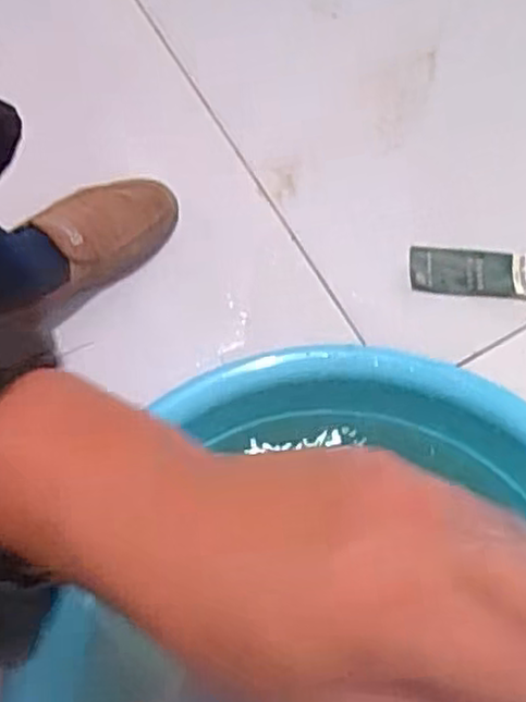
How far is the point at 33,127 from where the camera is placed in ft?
4.914

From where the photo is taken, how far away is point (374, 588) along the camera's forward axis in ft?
0.707

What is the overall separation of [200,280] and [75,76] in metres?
0.780

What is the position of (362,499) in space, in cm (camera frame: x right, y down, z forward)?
(2.8, 4.3, 23.1)

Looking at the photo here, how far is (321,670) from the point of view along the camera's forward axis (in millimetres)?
218

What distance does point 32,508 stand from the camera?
0.770 feet

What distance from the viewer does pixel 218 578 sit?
22.4 centimetres

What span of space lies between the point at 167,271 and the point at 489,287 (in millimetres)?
360

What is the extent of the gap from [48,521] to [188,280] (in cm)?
68.5

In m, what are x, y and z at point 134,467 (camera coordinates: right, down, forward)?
(-0.042, 0.037, 0.250)

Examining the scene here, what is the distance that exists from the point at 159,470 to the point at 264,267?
63.8cm

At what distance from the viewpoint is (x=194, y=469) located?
0.254m

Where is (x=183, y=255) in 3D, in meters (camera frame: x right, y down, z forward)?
(-0.093, -0.112, 0.899)

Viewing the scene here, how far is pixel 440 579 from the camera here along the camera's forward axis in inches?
8.60

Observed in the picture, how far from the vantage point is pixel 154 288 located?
3.021 ft

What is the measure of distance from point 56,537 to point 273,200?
0.625m

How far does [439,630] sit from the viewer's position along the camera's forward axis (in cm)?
21.5
